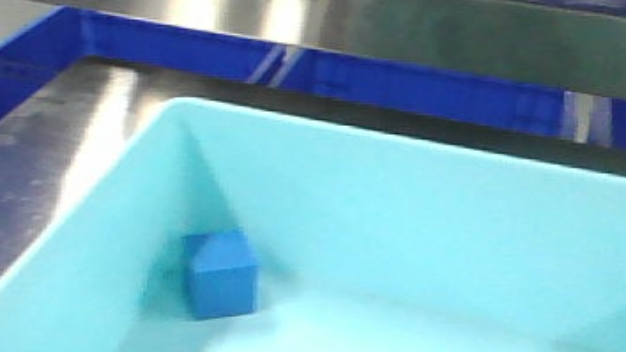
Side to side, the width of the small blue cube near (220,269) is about 0.038 metres.
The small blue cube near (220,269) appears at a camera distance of 0.459 metres.
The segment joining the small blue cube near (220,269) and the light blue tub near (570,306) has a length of 0.183 metres.
